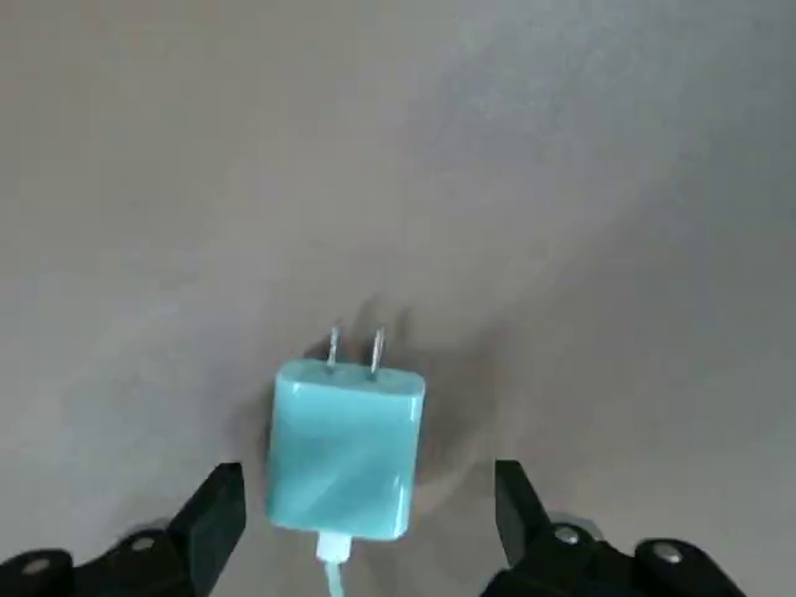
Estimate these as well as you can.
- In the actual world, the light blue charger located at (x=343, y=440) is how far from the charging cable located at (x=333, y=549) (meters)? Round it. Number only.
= 0.04
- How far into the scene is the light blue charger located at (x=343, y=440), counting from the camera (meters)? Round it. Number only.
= 0.13
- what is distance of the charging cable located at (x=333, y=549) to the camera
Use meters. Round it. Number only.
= 0.14
